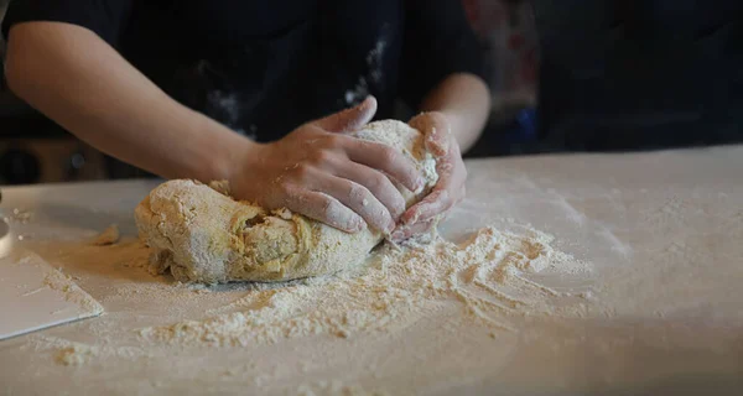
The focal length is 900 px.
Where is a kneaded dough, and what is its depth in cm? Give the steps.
Position in the image: (259, 232)
Opposite edges: (152, 251), (435, 182)
Apparent size = √((435 − 152)² + (251 − 182)²) = 291 px
Real size ≈ 26.0 cm
Depth = focal length × real size / apparent size = 900 × 26.0 / 291 = 80.4 cm
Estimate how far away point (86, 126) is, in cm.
92.5
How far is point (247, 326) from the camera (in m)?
0.735
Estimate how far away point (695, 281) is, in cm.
79.7
